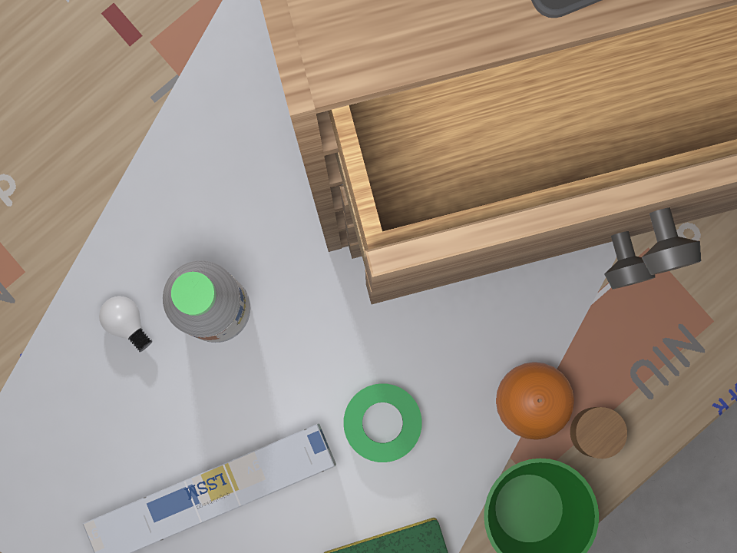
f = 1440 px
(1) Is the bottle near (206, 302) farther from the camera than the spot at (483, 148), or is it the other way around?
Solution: bottle near (206, 302)
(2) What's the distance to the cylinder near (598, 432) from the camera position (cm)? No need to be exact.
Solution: 111
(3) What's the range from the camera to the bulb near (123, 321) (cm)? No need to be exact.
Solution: 113
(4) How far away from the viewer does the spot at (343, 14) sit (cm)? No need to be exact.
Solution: 62
